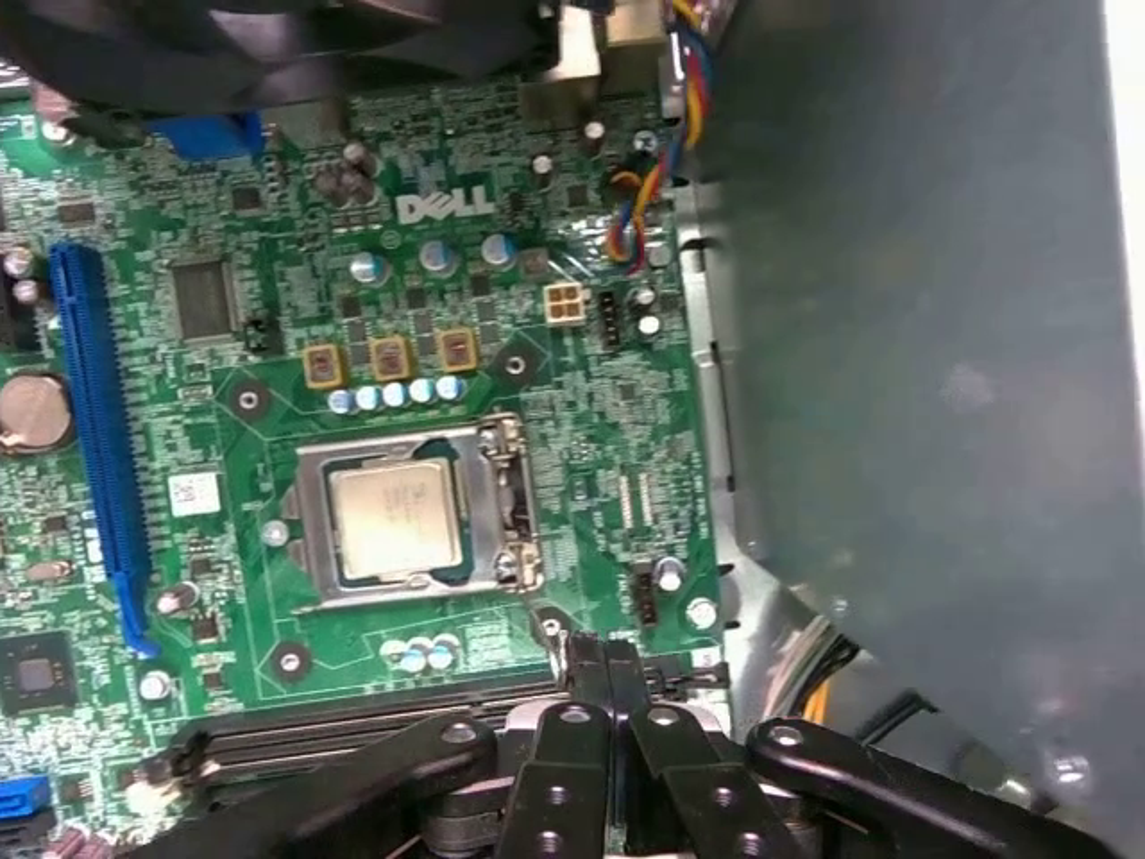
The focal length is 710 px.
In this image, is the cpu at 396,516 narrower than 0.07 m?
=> yes
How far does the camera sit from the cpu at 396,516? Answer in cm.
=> 19.7 cm or so.
